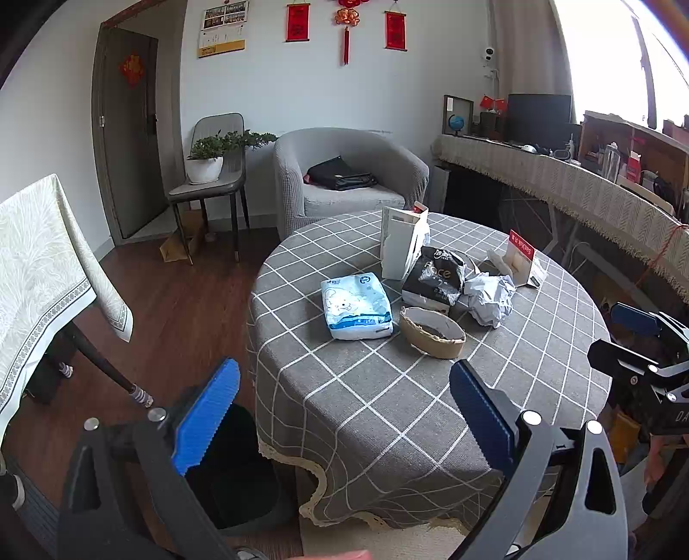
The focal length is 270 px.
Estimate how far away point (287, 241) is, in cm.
37.4
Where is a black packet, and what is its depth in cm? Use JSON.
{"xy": [434, 276], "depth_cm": 26.1}
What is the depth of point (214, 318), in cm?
99.2
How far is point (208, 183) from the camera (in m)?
1.21
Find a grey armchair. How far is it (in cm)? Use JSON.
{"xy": [352, 202], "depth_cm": 112.5}
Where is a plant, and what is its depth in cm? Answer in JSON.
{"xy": [211, 172], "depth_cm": 120.7}
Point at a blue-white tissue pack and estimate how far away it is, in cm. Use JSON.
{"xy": [355, 300], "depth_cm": 24.5}
